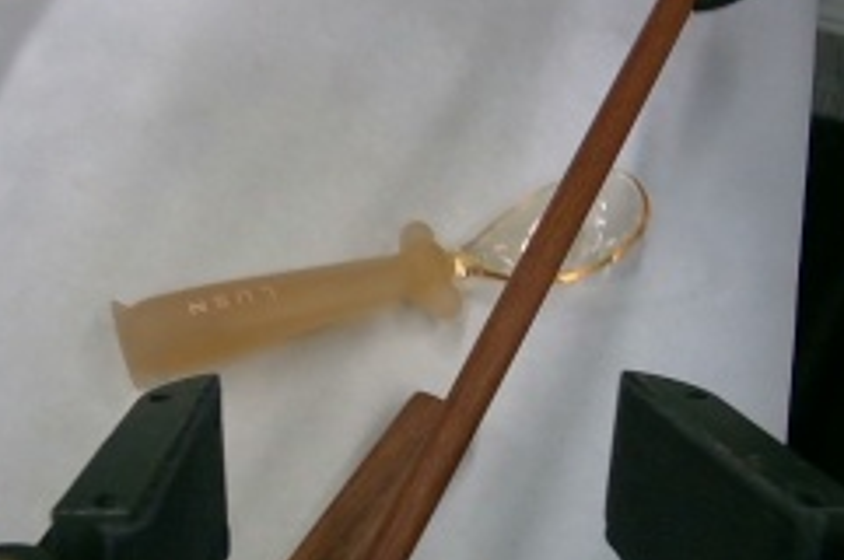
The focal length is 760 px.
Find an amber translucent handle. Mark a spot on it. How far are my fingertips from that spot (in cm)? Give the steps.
Where the fingertips would meet: at (421, 425), depth ≈ 11.4 cm
Amber translucent handle: at (190, 330), depth ≈ 16.7 cm
Ahead = object depth - fingertip depth = 16.7 - 11.4 = 5.3 cm
Right of the fingertips ≈ -4.6 cm
Down from the fingertips ≈ -1.7 cm
Straight-line distance = sqrt(ahead^2 + right^2 + down^2) = sqrt(5.3^2 + (-4.6)^2 + (-1.7)^2) = 7.2 cm
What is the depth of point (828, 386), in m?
0.231
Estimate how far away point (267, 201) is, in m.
0.197
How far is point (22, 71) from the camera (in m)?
0.206
